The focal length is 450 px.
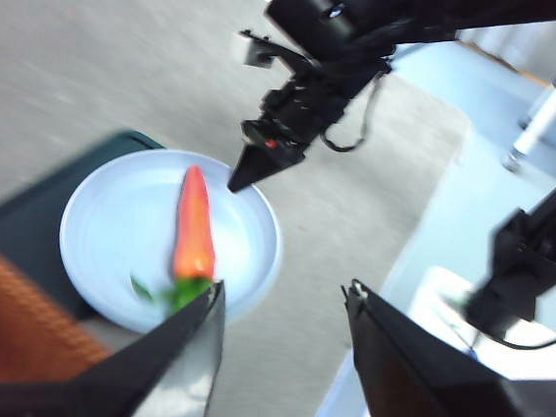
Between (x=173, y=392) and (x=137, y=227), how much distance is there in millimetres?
440

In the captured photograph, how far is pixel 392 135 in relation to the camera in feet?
2.56

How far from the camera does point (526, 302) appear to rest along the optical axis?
473 mm

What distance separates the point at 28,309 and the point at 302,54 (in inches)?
12.51

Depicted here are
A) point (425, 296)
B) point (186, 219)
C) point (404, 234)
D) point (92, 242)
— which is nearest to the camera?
point (92, 242)

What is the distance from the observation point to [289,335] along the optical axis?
0.47 meters

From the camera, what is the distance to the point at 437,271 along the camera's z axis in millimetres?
591

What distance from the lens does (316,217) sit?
0.60 meters

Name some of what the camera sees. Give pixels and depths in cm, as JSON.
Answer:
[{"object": "dark tray", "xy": [25, 214], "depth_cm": 48.8}, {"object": "plate", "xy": [113, 225], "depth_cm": 49.7}, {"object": "basket", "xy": [4, 303], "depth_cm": 37.7}, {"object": "carrot", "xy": [193, 227], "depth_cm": 50.1}]

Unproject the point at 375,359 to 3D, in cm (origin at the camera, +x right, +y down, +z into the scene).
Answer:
(2.3, 3.5, 10.4)

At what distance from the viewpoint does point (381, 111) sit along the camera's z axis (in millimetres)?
822

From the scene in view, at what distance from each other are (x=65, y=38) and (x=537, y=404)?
2.688ft

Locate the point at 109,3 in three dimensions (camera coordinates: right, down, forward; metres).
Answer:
(-0.308, -0.377, 0.828)

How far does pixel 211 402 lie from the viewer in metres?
0.41

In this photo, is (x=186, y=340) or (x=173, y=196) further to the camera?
(x=173, y=196)

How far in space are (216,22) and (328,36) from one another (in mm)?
582

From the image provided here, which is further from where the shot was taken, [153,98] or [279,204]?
[153,98]

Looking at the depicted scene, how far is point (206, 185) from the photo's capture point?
0.57 metres
